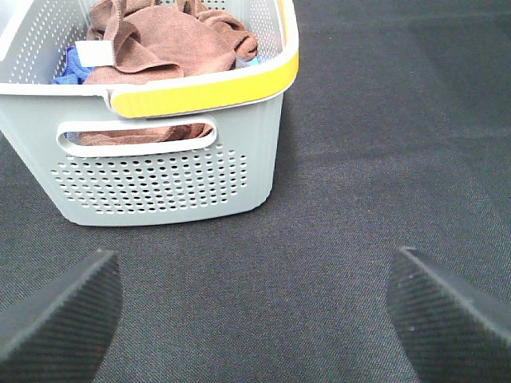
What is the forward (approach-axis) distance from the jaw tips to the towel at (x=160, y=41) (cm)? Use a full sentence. Looking down the gripper's axis, the fingertips are behind the towel at (x=160, y=41) by 42.9 centimeters.
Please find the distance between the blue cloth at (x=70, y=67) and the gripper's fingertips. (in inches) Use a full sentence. The distance separating the blue cloth at (x=70, y=67) from the fingertips is 17.6 inches.
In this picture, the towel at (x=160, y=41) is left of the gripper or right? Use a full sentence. In this image, the towel at (x=160, y=41) sits on the gripper's left.
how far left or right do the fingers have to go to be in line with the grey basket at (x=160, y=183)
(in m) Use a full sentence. With respect to the gripper tips, the lateral displacement of the grey basket at (x=160, y=183) is 0.081 meters to the left.
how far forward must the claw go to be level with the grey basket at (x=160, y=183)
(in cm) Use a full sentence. Projected onto the approach axis, the distance from the fingertips to the grey basket at (x=160, y=183) comes to 23.0 centimeters.
